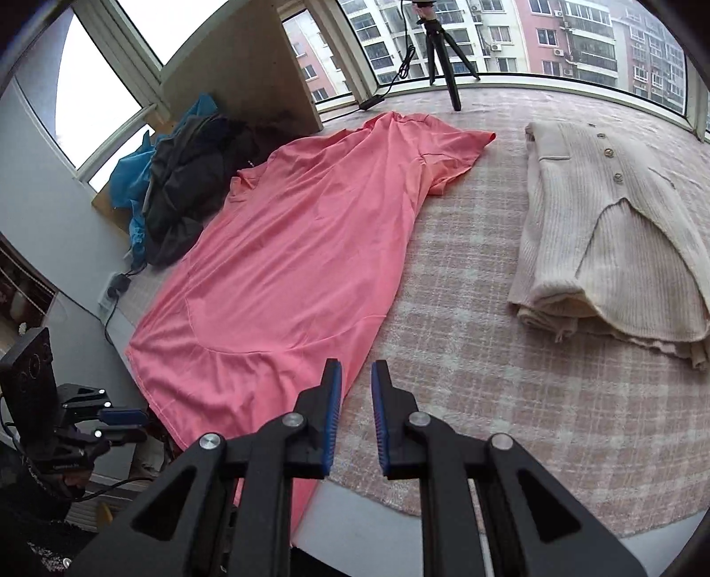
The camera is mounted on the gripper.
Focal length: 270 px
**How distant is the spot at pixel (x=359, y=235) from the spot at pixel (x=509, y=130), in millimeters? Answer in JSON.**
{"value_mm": 289}

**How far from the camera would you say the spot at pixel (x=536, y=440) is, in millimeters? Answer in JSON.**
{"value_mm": 130}

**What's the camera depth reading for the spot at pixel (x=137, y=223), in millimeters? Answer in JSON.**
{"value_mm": 586}

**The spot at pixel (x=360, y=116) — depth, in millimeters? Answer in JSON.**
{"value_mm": 509}

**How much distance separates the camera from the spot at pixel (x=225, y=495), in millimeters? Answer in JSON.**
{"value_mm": 54}

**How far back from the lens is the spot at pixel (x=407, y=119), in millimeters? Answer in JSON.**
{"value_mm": 384}

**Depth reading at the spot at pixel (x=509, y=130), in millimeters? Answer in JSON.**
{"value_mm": 304}

